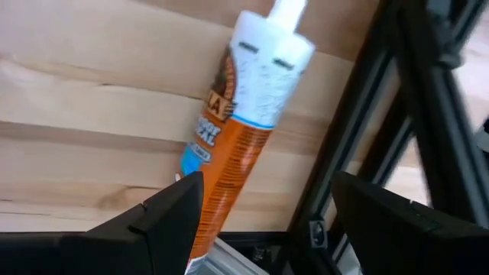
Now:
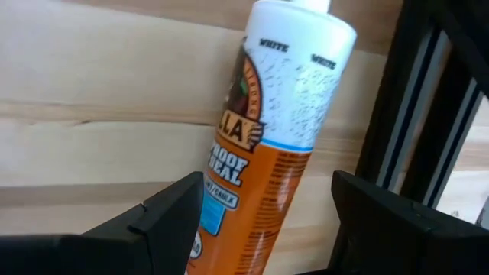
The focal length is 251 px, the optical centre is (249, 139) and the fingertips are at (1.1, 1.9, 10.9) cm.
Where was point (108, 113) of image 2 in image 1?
[123, 80]
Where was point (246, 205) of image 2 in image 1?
[216, 160]
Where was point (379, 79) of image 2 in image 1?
[346, 80]
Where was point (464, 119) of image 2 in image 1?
[408, 130]
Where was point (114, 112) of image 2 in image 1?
[127, 80]
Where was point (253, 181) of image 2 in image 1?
[223, 144]
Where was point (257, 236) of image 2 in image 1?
[223, 186]
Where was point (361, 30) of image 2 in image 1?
[333, 40]
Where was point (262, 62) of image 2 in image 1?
[239, 58]
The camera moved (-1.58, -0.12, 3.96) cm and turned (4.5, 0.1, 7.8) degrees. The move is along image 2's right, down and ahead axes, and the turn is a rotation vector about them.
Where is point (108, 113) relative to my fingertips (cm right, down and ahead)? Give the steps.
Same point in image 1: (123, 80)
Lens distortion: small, but the shift is too small to rely on once the turn is undone
Estimated depth ≈ 12.3 cm
Right of the camera = (x - centre x) · depth / focal length = (108 - 249) · 12.3 / 251 = -6.9 cm
Down from the camera = (y - centre y) · depth / focal length = (113 - 139) · 12.3 / 251 = -1.3 cm
From the fingertips = (right, down, depth) - fingertips = (-6.9, -1.3, 12.3) - (1.1, 1.9, 10.9) = (-8.0, -3.2, 1.4) cm
Between the fingers? no
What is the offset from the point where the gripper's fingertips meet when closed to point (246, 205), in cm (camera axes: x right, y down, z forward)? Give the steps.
Same point in image 1: (216, 160)
Lens distortion: small
With the camera's turn undone = (216, 160) rotated by (-4.5, -0.1, -7.8) degrees = (220, 184)
Parallax in x = 220 - 246 = -26 px
Pixels from centre = 220 - 249 = -29 px
Depth = (focal length · move right - pixels from centre · move ahead) / parallax = (251 · (-1.58) - (-29) · 3.96) / (-26) = (-396.58 - (-114.84)) / (-26) = -281.74 / (-26) = 10.8 cm
Right of the camera = (x - centre x) · depth / focal length = (246 - 249) · 10.8 / 251 = -0.1 cm
Down from the camera = (y - centre y) · depth / focal length = (205 - 139) · 10.8 / 251 = 2.8 cm
From the fingertips = (right, down, depth) - fingertips = (-0.1, 2.8, 10.8) - (1.1, 1.9, 10.9) = (-1.2, 0.9, -0.1) cm
Between the fingers? yes
